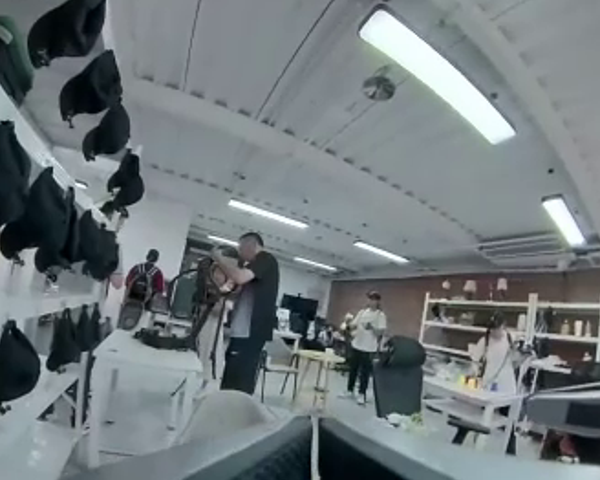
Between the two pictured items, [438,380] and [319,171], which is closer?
[438,380]

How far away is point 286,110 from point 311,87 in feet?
1.40

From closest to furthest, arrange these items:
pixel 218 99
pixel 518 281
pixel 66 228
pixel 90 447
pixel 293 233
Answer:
pixel 66 228
pixel 90 447
pixel 218 99
pixel 518 281
pixel 293 233

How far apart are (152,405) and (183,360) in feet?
4.41

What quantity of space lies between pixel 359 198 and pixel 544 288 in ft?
10.53

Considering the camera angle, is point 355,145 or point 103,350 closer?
point 103,350

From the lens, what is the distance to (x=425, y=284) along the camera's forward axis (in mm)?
5201

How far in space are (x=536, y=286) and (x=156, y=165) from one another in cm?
627.7

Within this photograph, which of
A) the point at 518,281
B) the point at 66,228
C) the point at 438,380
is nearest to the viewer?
the point at 66,228

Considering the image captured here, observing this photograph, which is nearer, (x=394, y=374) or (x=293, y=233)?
(x=394, y=374)

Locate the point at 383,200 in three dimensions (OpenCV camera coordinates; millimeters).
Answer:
(1045, -514, 3441)

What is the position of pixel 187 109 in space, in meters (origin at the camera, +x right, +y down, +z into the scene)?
(-1.081, -1.287, 2.539)

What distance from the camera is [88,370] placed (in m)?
1.42

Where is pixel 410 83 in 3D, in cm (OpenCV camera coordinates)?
(80.4, -119.2, 189.8)

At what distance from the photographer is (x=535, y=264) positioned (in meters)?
3.70

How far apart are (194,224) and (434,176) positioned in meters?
4.58

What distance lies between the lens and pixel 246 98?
2.48 meters

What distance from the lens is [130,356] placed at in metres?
1.38

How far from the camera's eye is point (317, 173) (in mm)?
3507

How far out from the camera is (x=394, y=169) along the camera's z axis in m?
3.08

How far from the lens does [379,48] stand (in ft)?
4.32

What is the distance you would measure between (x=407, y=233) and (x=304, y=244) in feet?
6.58

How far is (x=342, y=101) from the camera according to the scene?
7.505ft
